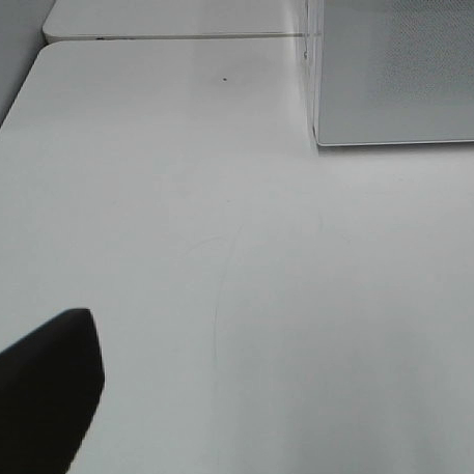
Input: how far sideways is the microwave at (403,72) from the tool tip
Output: 10 cm to the right
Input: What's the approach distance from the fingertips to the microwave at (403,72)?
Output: about 40 cm
